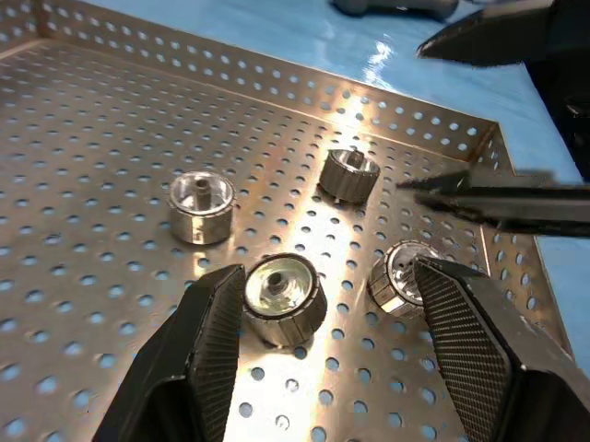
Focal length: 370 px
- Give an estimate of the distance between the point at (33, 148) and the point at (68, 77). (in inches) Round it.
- Roughly 3 in.
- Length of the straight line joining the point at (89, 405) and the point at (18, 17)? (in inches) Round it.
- Roughly 12 in.
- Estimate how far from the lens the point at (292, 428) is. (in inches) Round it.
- Roughly 6 in.
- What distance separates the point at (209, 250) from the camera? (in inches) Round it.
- Roughly 8 in.
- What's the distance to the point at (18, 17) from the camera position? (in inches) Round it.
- Roughly 11 in.
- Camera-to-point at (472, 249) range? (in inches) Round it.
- Roughly 9 in.
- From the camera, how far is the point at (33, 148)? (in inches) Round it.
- Roughly 9 in.
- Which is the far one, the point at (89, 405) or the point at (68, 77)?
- The point at (68, 77).
